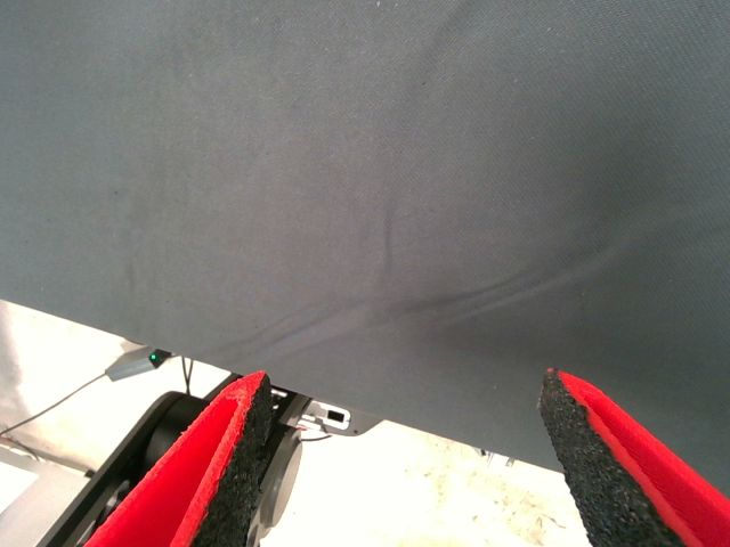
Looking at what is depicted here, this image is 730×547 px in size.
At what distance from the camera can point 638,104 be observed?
0.13m

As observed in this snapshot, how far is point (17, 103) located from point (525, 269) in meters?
0.21

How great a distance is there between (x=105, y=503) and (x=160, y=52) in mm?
436

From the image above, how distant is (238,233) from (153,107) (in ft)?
0.19

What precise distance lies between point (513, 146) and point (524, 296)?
2.21 inches

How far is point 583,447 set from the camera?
0.08m

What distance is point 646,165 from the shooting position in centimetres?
13.9

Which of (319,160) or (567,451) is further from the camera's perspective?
(319,160)

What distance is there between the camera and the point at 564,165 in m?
0.14

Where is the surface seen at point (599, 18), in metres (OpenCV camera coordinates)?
(0.067, -0.076, 0.126)

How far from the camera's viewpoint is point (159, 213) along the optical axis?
187 millimetres

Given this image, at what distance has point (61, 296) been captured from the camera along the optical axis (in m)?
0.22

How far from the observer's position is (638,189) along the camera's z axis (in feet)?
0.47

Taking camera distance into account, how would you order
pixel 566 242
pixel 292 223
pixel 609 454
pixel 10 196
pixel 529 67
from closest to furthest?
pixel 609 454
pixel 529 67
pixel 566 242
pixel 292 223
pixel 10 196

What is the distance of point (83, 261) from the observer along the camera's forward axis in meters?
0.21

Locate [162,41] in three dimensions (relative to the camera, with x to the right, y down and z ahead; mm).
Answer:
(-73, -85, 154)

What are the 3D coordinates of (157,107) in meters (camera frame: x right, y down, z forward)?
(-0.080, -0.066, 0.166)

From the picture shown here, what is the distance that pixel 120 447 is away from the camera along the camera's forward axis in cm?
45.4

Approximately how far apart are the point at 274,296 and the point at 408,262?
0.06 metres

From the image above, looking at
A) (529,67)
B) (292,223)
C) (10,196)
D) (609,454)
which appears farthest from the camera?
(10,196)

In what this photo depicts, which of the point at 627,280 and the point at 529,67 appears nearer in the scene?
the point at 529,67

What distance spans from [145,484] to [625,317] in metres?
0.16

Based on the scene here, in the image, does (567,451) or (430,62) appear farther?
(430,62)
